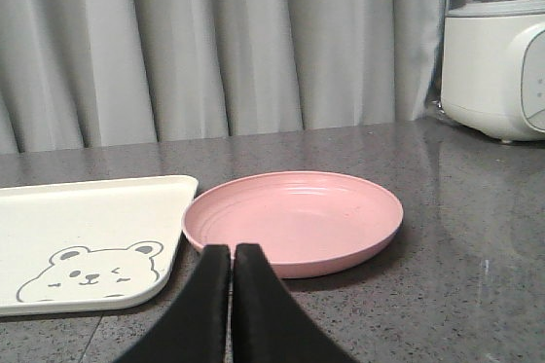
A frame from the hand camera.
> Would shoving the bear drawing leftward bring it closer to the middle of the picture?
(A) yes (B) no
B
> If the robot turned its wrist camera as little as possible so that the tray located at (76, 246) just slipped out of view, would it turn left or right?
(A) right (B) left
A
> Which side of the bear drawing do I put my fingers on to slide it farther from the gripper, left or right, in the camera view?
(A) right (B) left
A
